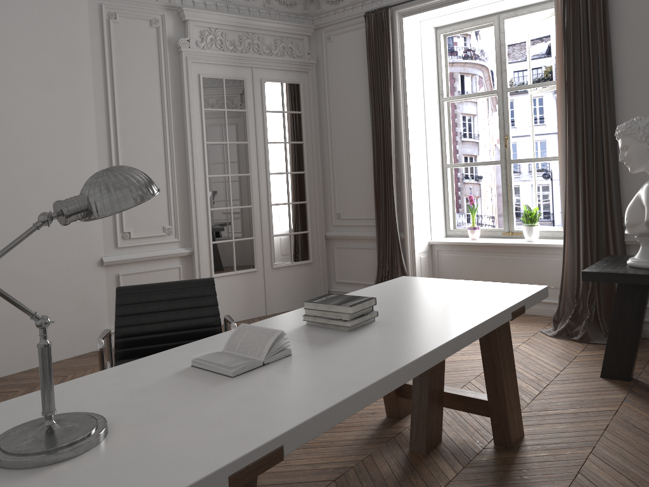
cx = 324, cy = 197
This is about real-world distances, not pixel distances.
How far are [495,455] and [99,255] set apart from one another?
3.74m

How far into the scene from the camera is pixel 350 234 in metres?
6.20

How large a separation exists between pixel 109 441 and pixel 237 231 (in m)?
4.39

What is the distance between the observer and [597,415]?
3106 millimetres

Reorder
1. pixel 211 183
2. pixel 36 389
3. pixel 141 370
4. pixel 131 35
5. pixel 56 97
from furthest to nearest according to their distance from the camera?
pixel 211 183 → pixel 131 35 → pixel 56 97 → pixel 36 389 → pixel 141 370

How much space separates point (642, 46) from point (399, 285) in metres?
2.88

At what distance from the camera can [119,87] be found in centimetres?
515

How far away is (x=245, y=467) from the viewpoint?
4.25ft

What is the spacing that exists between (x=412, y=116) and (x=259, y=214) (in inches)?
74.6

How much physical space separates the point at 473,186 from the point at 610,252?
440 centimetres

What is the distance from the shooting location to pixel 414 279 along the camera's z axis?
135 inches

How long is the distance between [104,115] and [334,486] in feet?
12.6

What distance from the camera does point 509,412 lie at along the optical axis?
2764 millimetres

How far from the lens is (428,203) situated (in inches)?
236

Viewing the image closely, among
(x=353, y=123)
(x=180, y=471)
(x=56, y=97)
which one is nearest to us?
(x=180, y=471)

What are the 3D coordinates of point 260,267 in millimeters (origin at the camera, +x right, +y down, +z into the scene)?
(-680, 732, 5920)

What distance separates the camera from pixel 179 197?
5.47 metres

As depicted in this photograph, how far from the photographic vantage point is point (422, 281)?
3.33 meters

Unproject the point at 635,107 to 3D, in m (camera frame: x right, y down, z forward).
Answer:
(2.46, -0.72, 4.44)

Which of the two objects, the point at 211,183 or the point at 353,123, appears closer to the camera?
the point at 211,183

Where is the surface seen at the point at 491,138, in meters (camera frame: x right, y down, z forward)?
(2.59, -0.92, 8.70)

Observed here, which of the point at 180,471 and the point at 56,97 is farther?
the point at 56,97

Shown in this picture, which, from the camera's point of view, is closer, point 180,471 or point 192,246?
point 180,471
